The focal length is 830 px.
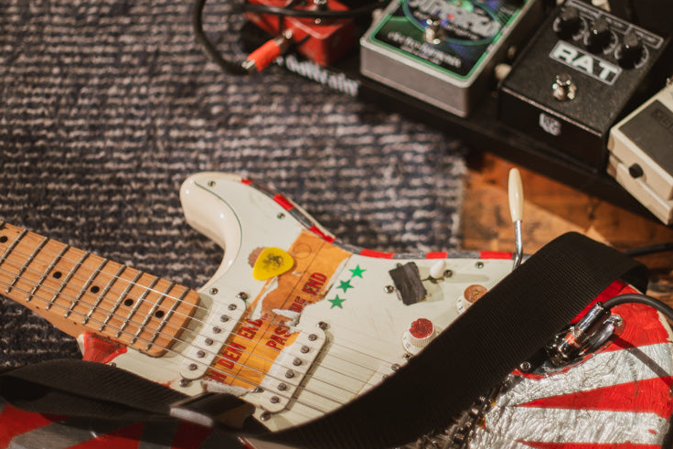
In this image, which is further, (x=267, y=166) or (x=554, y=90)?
(x=267, y=166)

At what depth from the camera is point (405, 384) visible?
0.87 m

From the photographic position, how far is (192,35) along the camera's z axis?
1.40 m

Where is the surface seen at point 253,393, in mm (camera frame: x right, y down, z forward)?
(-92, 190, 965)

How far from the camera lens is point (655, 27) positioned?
3.82 ft

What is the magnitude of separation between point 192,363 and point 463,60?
1.74 ft

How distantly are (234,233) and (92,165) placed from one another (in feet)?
1.11

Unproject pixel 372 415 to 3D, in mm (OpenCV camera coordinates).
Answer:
(38, 194, 859)

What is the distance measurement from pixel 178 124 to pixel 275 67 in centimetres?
18

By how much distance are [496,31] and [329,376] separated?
526 millimetres

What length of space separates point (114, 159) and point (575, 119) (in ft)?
2.27

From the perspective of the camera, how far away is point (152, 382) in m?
0.95

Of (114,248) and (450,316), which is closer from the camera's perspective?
(450,316)

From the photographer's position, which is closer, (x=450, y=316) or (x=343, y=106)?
(x=450, y=316)

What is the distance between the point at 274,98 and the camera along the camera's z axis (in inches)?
51.9

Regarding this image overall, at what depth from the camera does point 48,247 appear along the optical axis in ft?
3.60

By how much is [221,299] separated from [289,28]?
44cm

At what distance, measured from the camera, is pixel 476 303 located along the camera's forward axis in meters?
0.91

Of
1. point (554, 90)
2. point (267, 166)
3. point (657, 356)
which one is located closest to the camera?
point (657, 356)

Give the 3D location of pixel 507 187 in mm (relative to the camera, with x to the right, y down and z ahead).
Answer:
(243, -52, 1165)

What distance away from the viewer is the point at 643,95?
107 centimetres

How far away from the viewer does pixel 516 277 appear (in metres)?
0.92

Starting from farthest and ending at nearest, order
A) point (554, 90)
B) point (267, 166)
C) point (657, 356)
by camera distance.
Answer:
point (267, 166) > point (554, 90) > point (657, 356)
